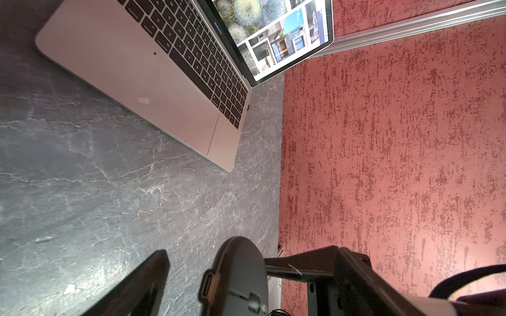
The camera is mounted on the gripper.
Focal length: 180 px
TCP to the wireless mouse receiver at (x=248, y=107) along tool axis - 0.39 m.
